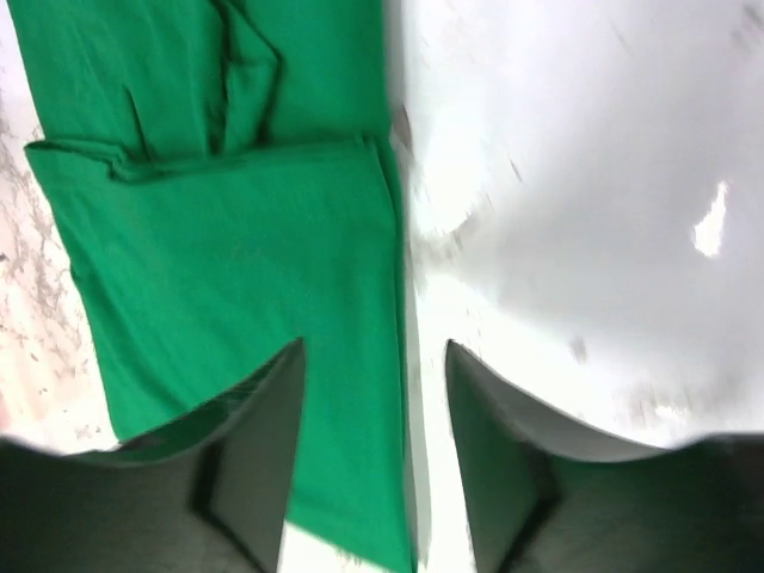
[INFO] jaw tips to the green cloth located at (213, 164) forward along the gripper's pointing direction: 0.083 m
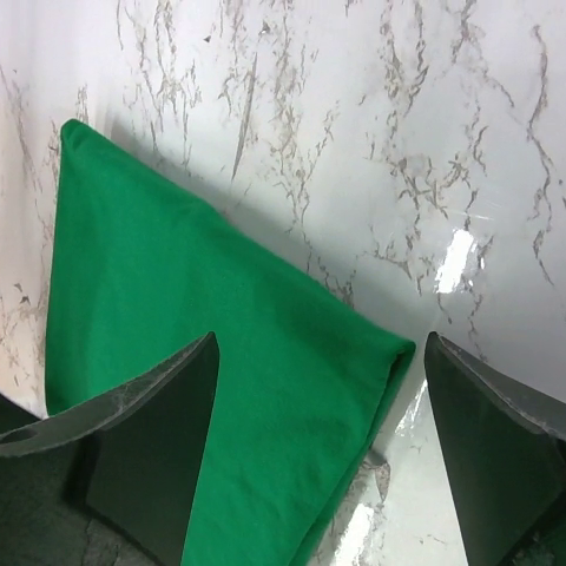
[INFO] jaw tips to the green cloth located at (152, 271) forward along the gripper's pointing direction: 0.073 m
